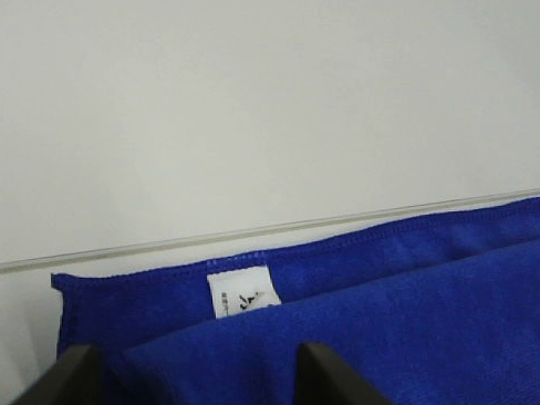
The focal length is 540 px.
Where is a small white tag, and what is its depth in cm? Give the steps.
Position in the image: (239, 294)
Edge pixels: (212, 296), (272, 282)
Size in pixels = sqrt((272 - 212)**2 + (296 - 282)**2) = 62 px
True size ~ 2.4 cm
Distance from the camera = focal length * true size / size in pixels = 540 * 2.4 / 62 = 20.9 cm
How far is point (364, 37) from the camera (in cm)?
30.8
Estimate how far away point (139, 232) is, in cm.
21.3
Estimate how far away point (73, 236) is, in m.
0.207
